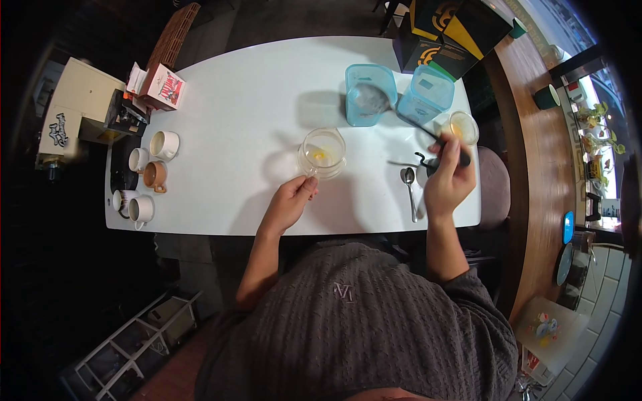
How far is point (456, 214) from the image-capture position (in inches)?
18.79

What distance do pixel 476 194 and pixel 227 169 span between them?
71.4 centimetres

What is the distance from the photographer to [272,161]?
0.506 meters

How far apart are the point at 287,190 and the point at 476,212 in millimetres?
523

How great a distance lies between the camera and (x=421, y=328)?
0.169 meters

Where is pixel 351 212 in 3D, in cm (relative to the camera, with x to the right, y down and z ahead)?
(6.7, 1.3, 49.4)

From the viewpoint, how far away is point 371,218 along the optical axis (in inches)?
19.61

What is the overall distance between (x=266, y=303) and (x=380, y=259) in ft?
0.684

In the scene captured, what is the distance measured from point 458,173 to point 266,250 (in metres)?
0.321

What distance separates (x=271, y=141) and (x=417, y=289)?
0.466 meters

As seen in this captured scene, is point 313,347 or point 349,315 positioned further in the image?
point 349,315

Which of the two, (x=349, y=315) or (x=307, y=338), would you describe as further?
(x=349, y=315)

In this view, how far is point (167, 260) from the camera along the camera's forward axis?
1.541m

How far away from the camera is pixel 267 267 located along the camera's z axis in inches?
13.96

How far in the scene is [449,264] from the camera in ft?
0.967

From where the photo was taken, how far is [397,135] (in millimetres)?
484

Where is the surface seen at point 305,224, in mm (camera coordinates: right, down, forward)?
(-45, 44, 495)

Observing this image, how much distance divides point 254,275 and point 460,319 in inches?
13.15

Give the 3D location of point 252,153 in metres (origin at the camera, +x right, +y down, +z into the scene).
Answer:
(-0.190, -0.142, 0.509)

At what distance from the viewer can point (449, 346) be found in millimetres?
141
